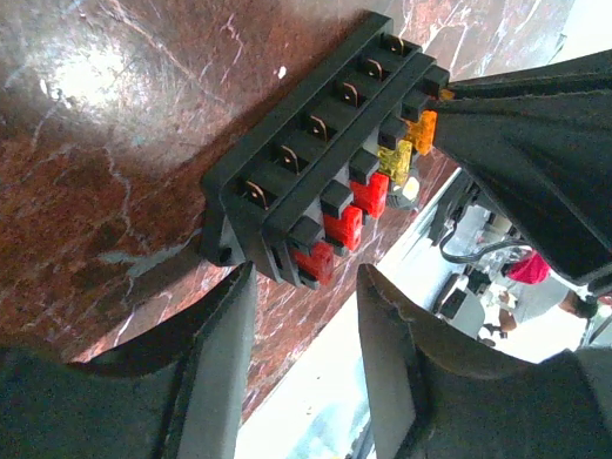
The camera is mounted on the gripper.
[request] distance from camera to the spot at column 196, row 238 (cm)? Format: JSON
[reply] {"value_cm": 14.0}
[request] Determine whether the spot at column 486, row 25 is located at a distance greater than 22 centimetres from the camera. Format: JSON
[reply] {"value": true}
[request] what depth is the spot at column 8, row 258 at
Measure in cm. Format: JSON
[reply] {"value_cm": 9.1}
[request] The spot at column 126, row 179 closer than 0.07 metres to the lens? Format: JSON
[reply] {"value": false}
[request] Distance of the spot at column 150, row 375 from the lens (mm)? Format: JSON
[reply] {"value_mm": 60}
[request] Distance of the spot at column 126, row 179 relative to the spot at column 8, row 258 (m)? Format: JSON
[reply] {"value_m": 0.029}
